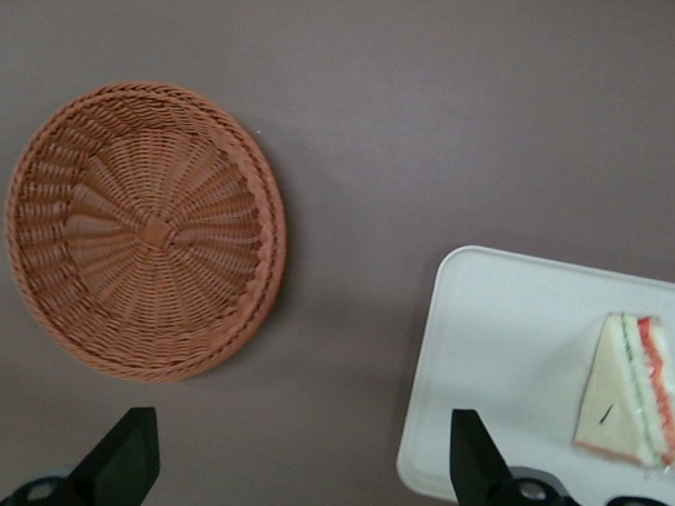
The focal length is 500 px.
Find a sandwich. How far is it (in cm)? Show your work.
Position in the image: (631, 390)
Opposite edges: (626, 461), (658, 319)
Span in pixels = √((658 − 626)² + (461 − 319)²) = 146 px
True span ≈ 14.9 cm
Distance = focal length × true span / span in pixels = 500 × 14.9 / 146 = 51.0 cm
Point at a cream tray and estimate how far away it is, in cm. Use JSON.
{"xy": [510, 327], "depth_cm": 50.6}
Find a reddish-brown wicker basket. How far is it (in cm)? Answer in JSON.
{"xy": [141, 229], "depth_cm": 52.9}
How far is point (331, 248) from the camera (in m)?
0.522
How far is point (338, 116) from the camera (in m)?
0.509
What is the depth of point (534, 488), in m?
0.102
